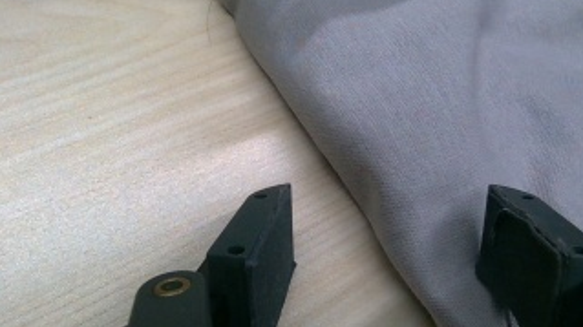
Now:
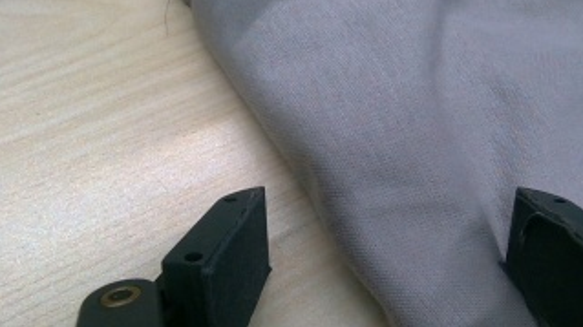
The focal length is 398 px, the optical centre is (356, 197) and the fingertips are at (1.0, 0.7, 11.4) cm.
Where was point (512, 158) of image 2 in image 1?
[547, 172]
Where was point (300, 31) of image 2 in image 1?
[355, 49]
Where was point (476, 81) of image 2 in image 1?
[512, 101]
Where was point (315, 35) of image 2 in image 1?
[369, 54]
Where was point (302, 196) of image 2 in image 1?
[348, 206]
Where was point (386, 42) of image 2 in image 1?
[436, 63]
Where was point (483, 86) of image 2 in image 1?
[518, 106]
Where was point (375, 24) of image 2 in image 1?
[424, 46]
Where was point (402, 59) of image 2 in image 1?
[452, 80]
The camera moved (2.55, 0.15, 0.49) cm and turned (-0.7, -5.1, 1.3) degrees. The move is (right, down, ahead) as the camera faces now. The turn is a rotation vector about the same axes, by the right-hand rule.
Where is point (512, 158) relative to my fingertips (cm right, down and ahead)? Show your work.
Same point in image 1: (547, 172)
Lens distortion: small
With the camera's turn undone = (547, 172) rotated by (0.7, 5.1, -1.3) degrees = (592, 161)
Disparity in x = 592 − 512 = 80 px
Pixels from centre = 592 − 356 = 236 px
Depth = (focal length × move right − pixels from centre × move ahead) ÷ disparity = (398 × 2.55 − 236 × 0.49) ÷ 80 = (1014.9 − 115.64) ÷ 80 = 899.26 ÷ 80 = 11.2 cm
Right of the camera = (x − centre x) × depth ÷ focal length = (512 − 356) × 11.2 ÷ 398 = 4.4 cm
Down from the camera = (y − centre y) × depth ÷ focal length = (158 − 197) × 11.2 ÷ 398 = -1.1 cm
From the fingertips = (right, down, depth) − fingertips = (4.4, -1.1, 11.2) − (1.0, 0.7, 11.4) = (3.4, -1.8, -0.2) cm
Would the fingertips close on that exact spot? no
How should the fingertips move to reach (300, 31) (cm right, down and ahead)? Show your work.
Same point in image 1: (355, 49)
Lens distortion: small
With the camera's turn undone = (355, 49) rotated by (0.7, 5.1, -1.3) degrees = (387, 43)
Disparity in x = 387 − 300 = 87 px
Pixels from centre = 387 − 356 = 31 px
Depth = (focal length × move right − pixels from centre × move ahead) ÷ disparity = (398 × 2.55 − 31 × 0.49) ÷ 87 = (1014.9 − 15.19) ÷ 87 = 999.71 ÷ 87 = 11.5 cm
Right of the camera = (x − centre x) × depth ÷ focal length = (300 − 356) × 11.5 ÷ 398 = -1.6 cm
Down from the camera = (y − centre y) × depth ÷ focal length = (31 − 197) × 11.5 ÷ 398 = -4.8 cm
From the fingertips = (right, down, depth) − fingertips = (-1.6, -4.8, 11.5) − (1.0, 0.7, 11.4) = (-2.6, -5.5, 0.1) cm
Would the fingertips close on that exact spot? no
